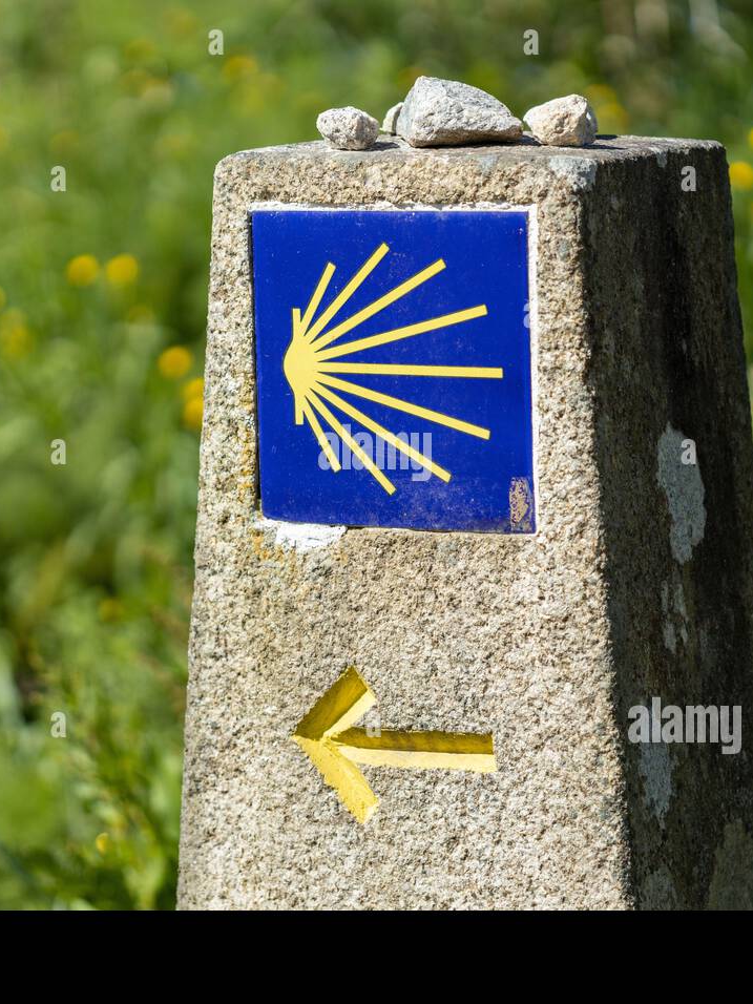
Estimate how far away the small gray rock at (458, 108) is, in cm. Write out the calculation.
Opposite edges: (394, 131), (523, 125)
Physical size: about 15.1 cm
Size in the image = sqrt((523 - 394)^2 + (131 - 125)^2) = 129 px
Focal length: about 1630 px
Distance = focal length * physical size / size in the image = 1630 * 15.1 / 129 = 190.8 cm
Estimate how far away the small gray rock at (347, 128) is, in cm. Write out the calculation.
Opposite edges: (316, 128), (379, 128)
Physical size: about 7.6 cm
Size in the image = 379 - 316 = 63 px
Distance = focal length * physical size / size in the image = 1630 * 7.6 / 63 = 196.6 cm
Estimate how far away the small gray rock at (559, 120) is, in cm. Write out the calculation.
Opposite edges: (522, 120), (596, 120)
Physical size: about 8.7 cm
Size in the image = 596 - 522 = 74 px
Distance = focal length * physical size / size in the image = 1630 * 8.7 / 74 = 191.6 cm
